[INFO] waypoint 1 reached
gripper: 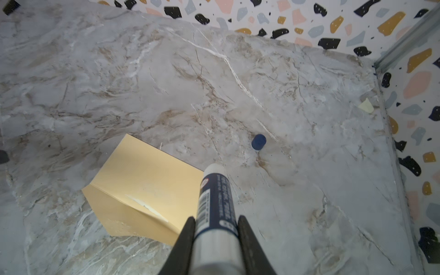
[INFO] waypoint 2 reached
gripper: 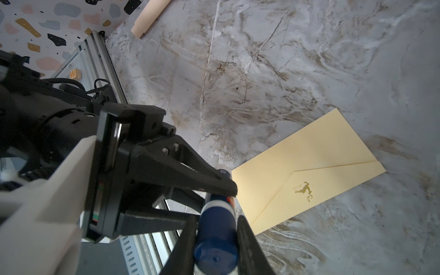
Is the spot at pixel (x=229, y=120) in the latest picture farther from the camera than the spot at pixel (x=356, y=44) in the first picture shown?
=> No
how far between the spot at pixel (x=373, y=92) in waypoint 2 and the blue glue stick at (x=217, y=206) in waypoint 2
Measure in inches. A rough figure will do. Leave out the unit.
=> 12
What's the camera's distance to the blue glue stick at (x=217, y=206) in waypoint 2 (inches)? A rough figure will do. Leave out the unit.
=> 4
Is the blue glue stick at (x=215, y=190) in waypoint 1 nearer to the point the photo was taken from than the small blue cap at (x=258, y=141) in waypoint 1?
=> Yes
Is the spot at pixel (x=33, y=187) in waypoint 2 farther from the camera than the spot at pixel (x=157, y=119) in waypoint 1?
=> No
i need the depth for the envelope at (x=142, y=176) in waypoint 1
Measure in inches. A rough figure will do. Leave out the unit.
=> 12
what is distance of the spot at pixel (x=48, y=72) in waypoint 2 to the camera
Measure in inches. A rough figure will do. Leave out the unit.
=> 21
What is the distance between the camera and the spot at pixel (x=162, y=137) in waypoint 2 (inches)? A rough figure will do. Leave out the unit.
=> 5
